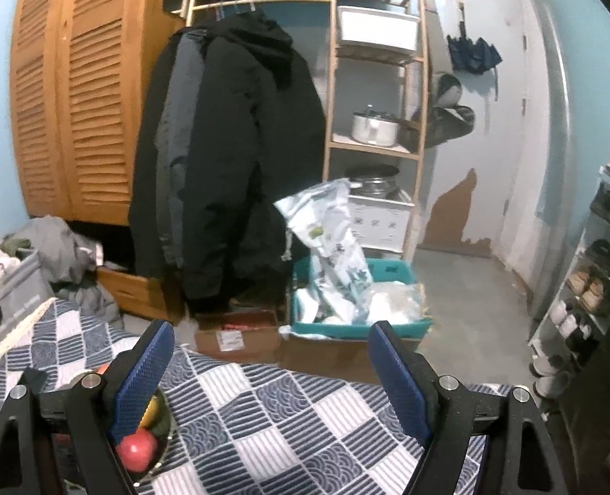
### I'd like to know the distance between the surface at (137, 366) and the surface at (324, 47). Give it in centimeters.
~116.4 centimetres

### I'd like to know the distance between the surface at (68, 264) and the surface at (471, 211). Give it in centimeters.
~210.7 centimetres

### I'd like to know the distance between the surface at (48, 138) and the surface at (476, 396). Give it in centimeters.
~118.6 centimetres

### the surface at (68, 264) or the surface at (471, 211) nearer to camera
the surface at (68, 264)

### Camera-to-surface at (324, 47) range, in centimeters?
~89.6 centimetres

### Order the surface at (137, 366) and the surface at (70, 235) by distance to the camera: which is closest?
the surface at (137, 366)

